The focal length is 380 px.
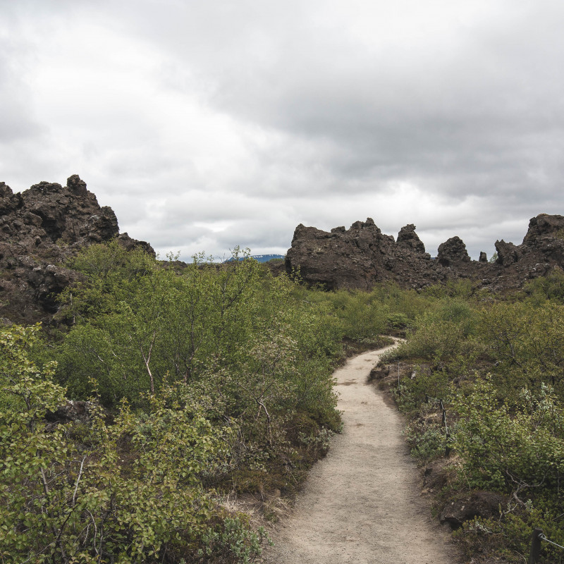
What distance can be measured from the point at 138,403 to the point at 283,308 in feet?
22.9

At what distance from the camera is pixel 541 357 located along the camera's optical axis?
13266 mm

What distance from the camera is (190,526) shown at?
20.9 ft

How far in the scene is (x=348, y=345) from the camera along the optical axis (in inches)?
1553

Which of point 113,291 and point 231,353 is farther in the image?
point 113,291

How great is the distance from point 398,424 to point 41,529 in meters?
15.5

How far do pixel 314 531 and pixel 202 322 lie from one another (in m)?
7.77

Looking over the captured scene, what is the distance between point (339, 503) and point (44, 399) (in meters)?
8.86

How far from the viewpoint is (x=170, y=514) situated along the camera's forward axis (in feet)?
19.6

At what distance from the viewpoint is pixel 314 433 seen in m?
15.3

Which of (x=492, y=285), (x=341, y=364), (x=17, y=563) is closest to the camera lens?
(x=17, y=563)

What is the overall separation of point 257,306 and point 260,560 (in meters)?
8.98

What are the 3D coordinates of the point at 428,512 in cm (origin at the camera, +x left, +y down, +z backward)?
(-385, 606, -989)

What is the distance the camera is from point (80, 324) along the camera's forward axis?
21.1m

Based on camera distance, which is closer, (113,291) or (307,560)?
(307,560)

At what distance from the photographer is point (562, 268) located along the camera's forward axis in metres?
66.6

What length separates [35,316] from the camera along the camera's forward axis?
3356cm

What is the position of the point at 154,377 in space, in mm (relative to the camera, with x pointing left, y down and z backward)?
(5036, 3760, -14789)

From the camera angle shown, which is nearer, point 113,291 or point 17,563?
point 17,563

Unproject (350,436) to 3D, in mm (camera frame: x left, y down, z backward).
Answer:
(-2996, 6815, -16547)

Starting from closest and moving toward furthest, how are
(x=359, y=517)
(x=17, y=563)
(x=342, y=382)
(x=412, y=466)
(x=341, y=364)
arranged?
(x=17, y=563) < (x=359, y=517) < (x=412, y=466) < (x=342, y=382) < (x=341, y=364)

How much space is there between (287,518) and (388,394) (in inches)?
560

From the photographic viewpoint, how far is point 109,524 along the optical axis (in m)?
6.01
